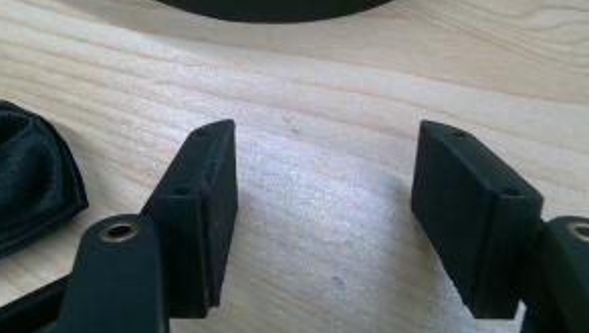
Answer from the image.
Along the camera's viewing axis, point (228,172) is 0.089 m out.
Along the camera's viewing axis, point (430,140) is 0.089 m out.
Judging by eye, point (59,265) is 0.103 m from the camera.
Of point (551,309) and point (426,124), the camera is farther from point (426,124).
